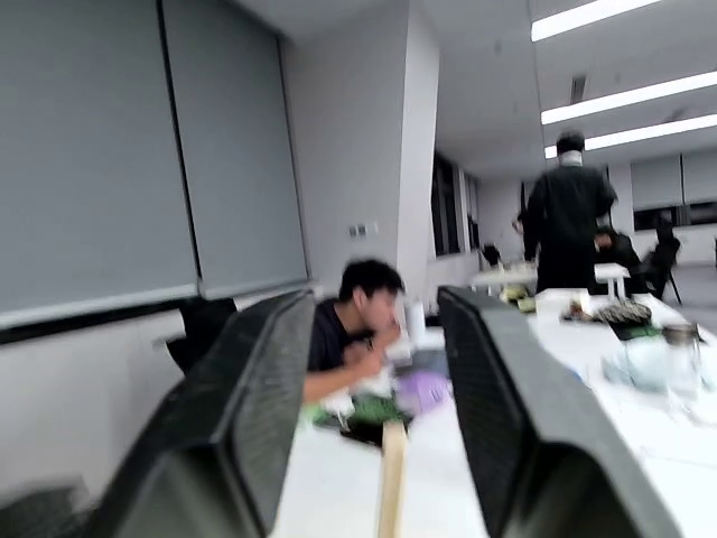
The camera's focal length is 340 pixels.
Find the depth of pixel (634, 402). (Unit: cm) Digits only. 75.6
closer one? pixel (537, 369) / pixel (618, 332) pixel (537, 369)
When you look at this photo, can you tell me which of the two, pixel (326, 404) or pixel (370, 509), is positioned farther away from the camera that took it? pixel (326, 404)
